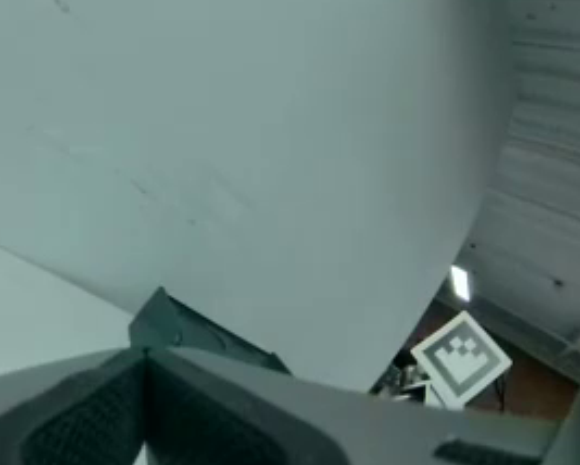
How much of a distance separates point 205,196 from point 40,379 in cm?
47.6

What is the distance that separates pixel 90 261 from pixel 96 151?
172mm

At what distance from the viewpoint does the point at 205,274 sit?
0.598 metres

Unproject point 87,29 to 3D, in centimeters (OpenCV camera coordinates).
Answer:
(-22.3, -25.0, 29.5)

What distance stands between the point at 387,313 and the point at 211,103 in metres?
1.156

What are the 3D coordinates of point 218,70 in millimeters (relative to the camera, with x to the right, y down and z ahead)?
(-93, -243, 454)

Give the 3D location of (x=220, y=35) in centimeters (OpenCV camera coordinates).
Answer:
(-8.3, -29.0, 43.4)

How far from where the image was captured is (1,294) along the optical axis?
9.89 inches

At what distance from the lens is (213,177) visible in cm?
52.4

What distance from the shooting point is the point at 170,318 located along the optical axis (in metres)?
0.374

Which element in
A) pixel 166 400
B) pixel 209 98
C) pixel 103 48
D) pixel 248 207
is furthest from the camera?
pixel 248 207

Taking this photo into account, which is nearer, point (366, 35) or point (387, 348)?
point (366, 35)

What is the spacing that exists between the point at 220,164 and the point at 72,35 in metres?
0.300

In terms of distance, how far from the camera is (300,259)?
2.593 feet

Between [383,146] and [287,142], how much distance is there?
35.2 centimetres

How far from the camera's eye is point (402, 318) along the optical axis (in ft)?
5.112

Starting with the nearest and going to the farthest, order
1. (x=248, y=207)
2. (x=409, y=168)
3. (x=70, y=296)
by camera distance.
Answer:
1. (x=70, y=296)
2. (x=248, y=207)
3. (x=409, y=168)

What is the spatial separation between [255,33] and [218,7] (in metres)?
0.079

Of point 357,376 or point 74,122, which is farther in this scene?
point 357,376

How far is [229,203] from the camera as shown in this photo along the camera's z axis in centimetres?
56.9

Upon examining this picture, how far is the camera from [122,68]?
0.348m

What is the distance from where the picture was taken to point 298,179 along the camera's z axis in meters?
0.677

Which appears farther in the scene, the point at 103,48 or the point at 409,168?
the point at 409,168
